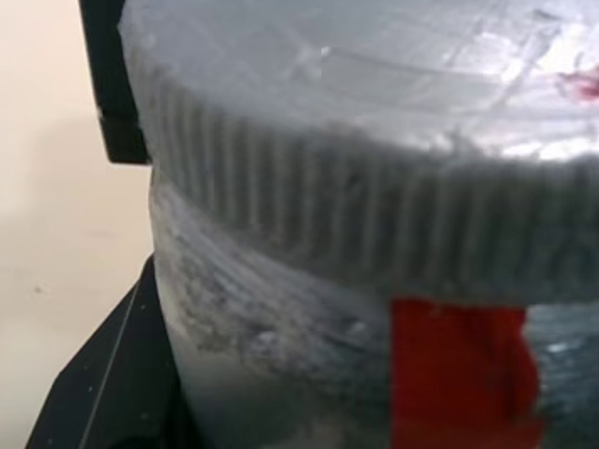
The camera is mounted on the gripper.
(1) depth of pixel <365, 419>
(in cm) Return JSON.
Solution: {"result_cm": 5.5}
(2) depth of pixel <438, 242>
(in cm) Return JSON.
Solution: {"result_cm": 5.0}
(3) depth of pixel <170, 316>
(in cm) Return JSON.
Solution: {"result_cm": 6.1}
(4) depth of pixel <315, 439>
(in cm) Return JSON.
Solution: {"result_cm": 5.7}
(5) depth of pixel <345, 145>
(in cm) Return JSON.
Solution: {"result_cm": 4.8}
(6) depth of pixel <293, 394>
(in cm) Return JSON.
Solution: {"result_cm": 5.5}
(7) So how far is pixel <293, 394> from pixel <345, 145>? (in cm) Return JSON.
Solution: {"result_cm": 2.2}
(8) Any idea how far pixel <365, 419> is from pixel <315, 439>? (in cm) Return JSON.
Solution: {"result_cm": 0.5}
